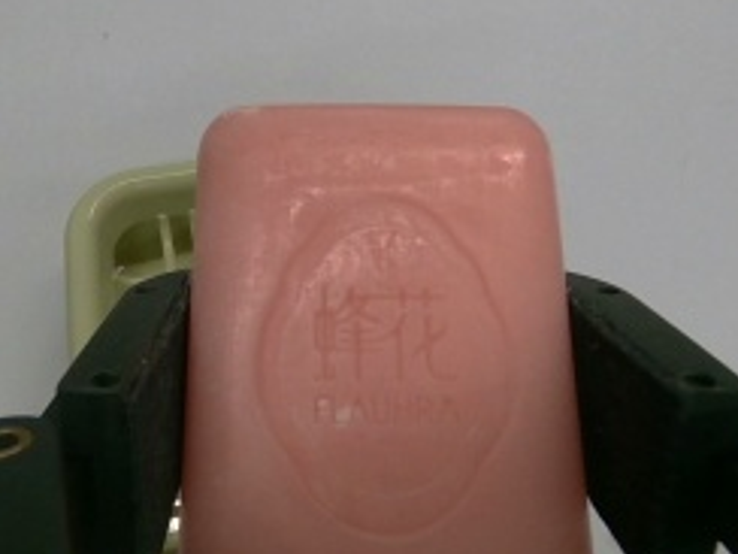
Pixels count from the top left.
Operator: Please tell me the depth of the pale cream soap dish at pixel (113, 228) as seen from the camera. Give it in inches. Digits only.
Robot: 6.8
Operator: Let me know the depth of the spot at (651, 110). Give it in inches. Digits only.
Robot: 9.7
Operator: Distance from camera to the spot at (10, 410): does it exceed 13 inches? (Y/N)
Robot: N
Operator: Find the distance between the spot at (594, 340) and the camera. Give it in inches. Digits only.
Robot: 3.4
